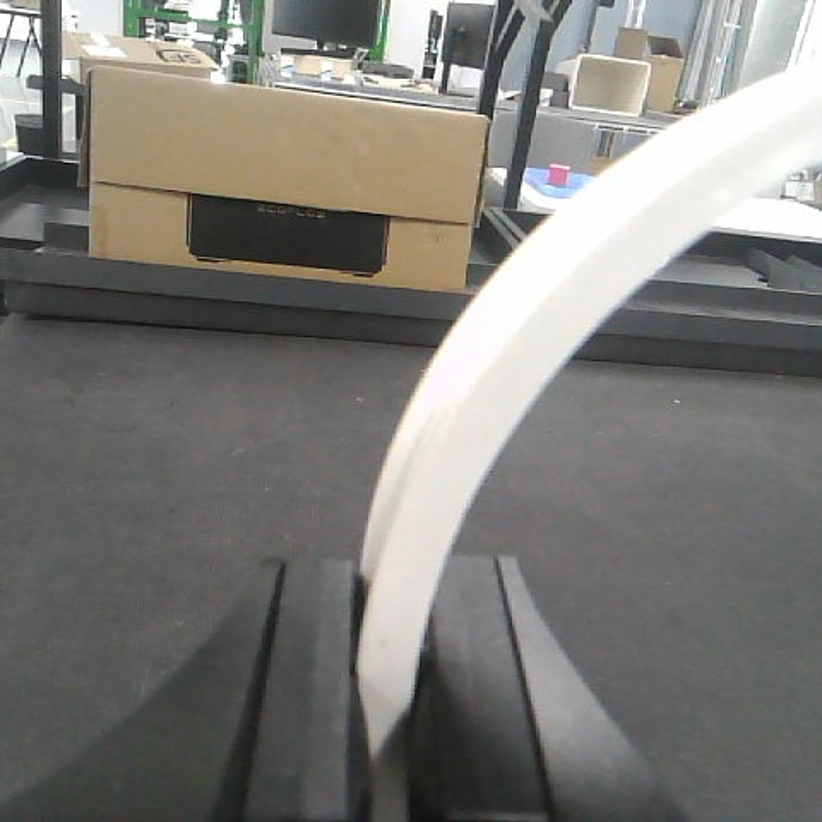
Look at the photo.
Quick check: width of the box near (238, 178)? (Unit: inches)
8.4 in
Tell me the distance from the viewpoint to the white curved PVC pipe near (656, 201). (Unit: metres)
0.084 m
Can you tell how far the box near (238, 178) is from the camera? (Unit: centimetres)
98.9 cm
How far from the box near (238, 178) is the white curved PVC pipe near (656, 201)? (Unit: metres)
0.948 m
